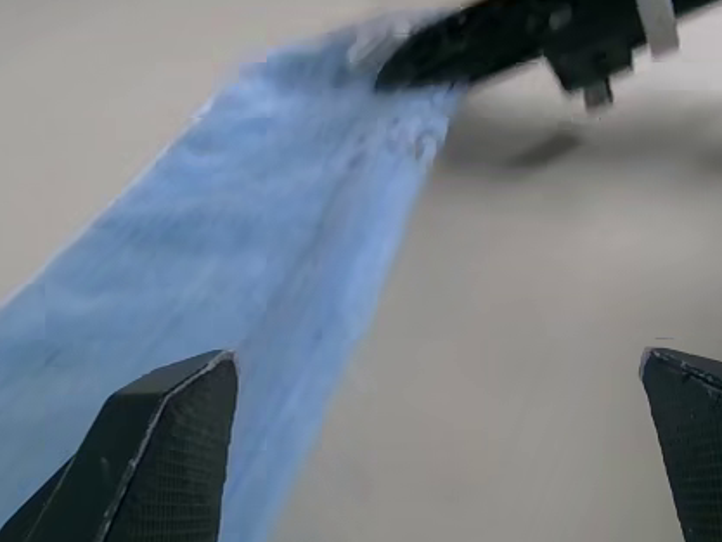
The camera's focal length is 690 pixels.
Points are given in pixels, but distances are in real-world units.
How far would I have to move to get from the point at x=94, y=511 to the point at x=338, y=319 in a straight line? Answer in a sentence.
The direct distance between the point at x=94, y=511 and the point at x=338, y=319 works out to 5.8 in.

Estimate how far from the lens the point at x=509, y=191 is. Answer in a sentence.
The point at x=509, y=191 lies at roughly 10.6 in from the camera.

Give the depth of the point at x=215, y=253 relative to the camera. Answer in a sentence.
The photo places the point at x=215, y=253 at a depth of 9.3 in.

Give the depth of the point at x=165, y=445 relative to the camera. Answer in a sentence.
From where the picture was taken, the point at x=165, y=445 is about 2.9 in away.

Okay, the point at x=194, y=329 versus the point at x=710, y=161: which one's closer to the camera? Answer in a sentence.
Of the point at x=194, y=329 and the point at x=710, y=161, nearest the camera position is the point at x=194, y=329.

